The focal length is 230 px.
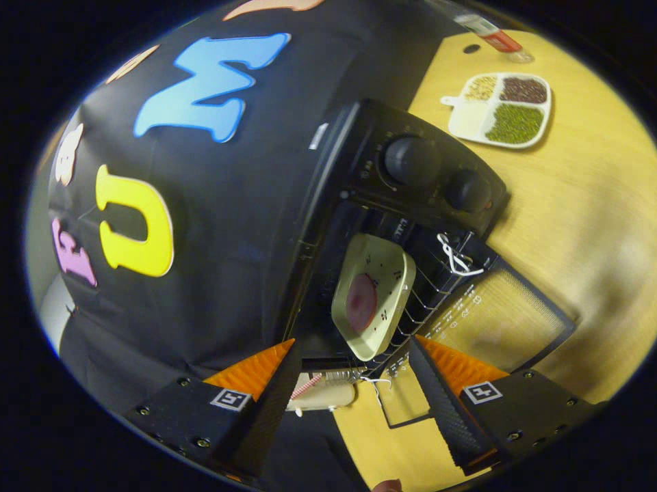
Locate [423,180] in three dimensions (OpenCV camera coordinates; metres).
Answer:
(0.058, -0.047, 0.123)

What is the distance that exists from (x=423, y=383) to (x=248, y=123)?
1.528 feet

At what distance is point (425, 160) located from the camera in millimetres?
114

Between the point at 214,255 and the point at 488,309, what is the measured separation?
0.520 metres

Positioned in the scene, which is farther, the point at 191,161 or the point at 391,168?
the point at 191,161

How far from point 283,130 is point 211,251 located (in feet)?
1.090

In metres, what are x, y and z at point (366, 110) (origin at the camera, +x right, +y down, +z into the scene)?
(0.019, -0.087, 0.100)

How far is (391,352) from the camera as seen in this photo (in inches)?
8.37

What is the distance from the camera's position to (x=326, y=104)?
0.330 meters

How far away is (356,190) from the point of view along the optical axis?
129 mm

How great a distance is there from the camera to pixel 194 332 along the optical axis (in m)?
0.589

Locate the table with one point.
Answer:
(601,205)

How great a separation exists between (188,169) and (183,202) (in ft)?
0.267

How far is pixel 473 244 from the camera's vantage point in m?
0.170

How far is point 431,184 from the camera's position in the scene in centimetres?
13.9

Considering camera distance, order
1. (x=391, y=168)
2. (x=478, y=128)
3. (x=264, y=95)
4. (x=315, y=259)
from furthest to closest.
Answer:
(x=264, y=95) → (x=478, y=128) → (x=315, y=259) → (x=391, y=168)

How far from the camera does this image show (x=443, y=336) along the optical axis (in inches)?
8.17

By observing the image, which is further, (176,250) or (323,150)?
(176,250)
